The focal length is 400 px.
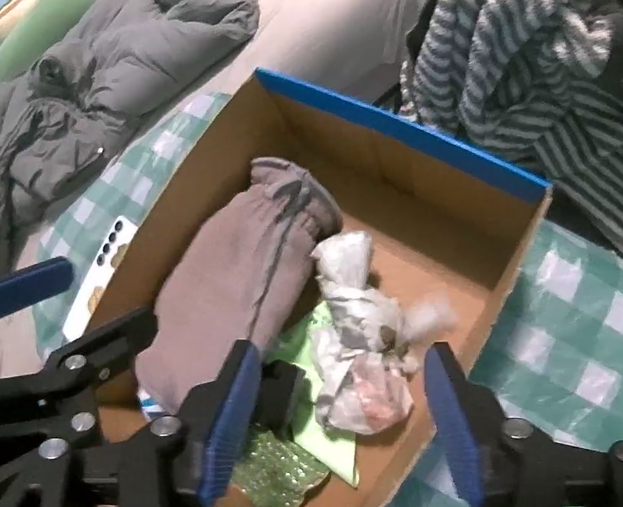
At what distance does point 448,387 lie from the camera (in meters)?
0.100

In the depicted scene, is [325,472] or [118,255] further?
[118,255]

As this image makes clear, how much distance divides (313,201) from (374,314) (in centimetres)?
9.2

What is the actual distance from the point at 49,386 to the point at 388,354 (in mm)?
227

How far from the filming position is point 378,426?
25.5cm

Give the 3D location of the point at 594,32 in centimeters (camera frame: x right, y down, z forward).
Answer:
(24.1, -19.3, 23.7)

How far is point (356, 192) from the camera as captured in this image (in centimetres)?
34.0

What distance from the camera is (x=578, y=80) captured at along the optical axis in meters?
0.325

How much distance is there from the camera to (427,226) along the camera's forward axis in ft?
1.023

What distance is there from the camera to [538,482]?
0.198 ft

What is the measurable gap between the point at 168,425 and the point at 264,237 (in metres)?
0.205

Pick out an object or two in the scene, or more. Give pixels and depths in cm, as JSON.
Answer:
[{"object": "white cloth", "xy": [356, 338], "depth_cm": 26.7}, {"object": "box", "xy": [484, 274], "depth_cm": 28.7}, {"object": "mitten", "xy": [241, 279], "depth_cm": 27.6}]

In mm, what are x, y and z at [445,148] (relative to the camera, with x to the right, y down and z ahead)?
(78, -62, 217)

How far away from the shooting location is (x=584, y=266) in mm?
264

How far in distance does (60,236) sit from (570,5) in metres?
0.604

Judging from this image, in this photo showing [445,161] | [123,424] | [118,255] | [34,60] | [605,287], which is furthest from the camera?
[34,60]

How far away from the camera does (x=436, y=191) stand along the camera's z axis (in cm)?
28.1

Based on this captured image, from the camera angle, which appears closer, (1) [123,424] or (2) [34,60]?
(1) [123,424]
